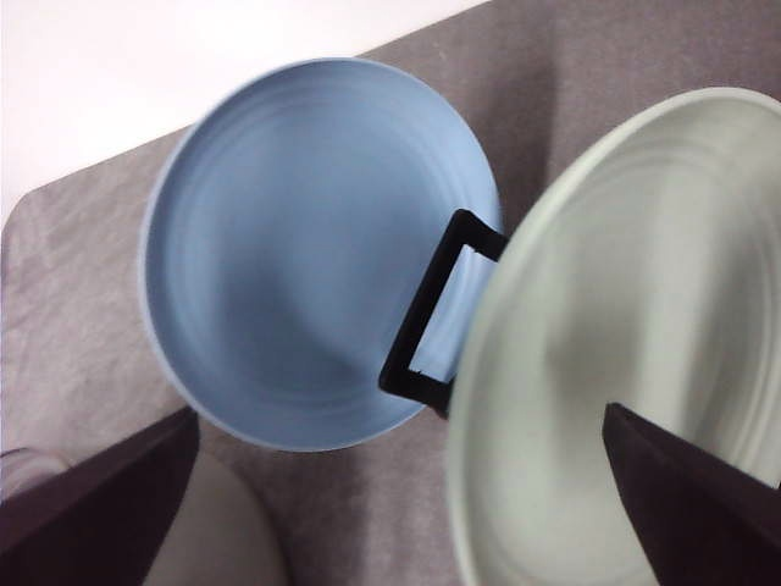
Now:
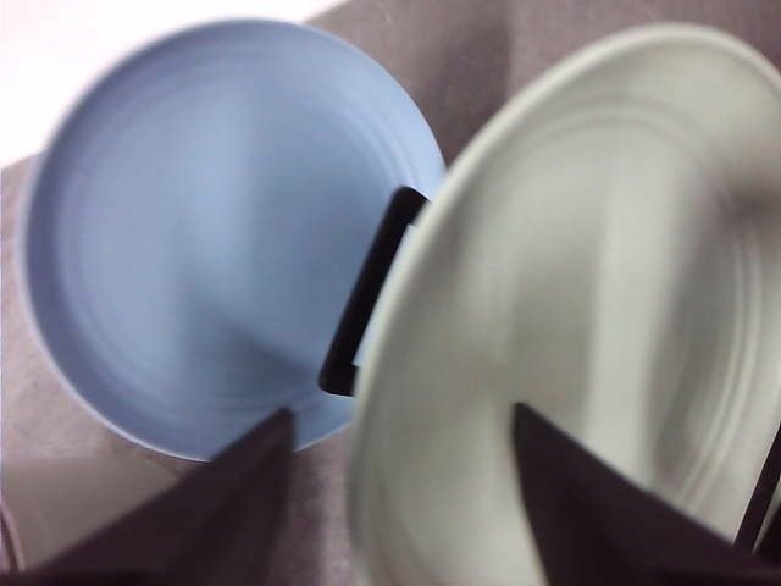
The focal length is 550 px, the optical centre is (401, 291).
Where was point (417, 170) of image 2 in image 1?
[471, 195]
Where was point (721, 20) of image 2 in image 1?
[755, 70]
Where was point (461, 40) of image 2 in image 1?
[511, 79]
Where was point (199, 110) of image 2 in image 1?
[289, 136]
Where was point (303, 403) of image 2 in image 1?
[357, 403]
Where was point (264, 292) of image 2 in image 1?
[330, 299]
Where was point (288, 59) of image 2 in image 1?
[368, 94]
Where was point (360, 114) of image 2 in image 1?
[425, 143]
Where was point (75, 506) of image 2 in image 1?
hidden
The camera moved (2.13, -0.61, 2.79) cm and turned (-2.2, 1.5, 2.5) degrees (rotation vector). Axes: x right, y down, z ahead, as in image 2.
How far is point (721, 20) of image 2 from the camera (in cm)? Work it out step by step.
In image 1: (755, 70)
Lens distortion: small
Without the rotation = (755, 70) rotated by (2.2, -1.5, -2.5) degrees = (730, 34)
Shift in y = 34 - 20 = 14 px
Pixels from centre = 34 - 291 = -257 px
Depth = (focal length * move down - pixels from centre * move ahead) / shift = (550 * (-0.61) - (-257) * 2.79) / 14 = (-335.5 - (-717.03)) / 14 = 381.53 / 14 = 27.3 cm
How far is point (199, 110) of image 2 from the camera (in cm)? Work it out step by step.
In image 1: (289, 136)
Lens distortion: small
Without the rotation = (289, 136) rotated by (2.2, -1.5, -2.5) degrees = (265, 117)
Shift in x = 265 - 199 = 66 px
Pixels from centre = 265 - 401 = -136 px
Depth = (focal length * move right - pixels from centre * move ahead) / shift = (550 * 2.13 - (-136) * 2.79) / 66 = (1171.5 - (-379.44)) / 66 = 1550.94 / 66 = 23.5 cm
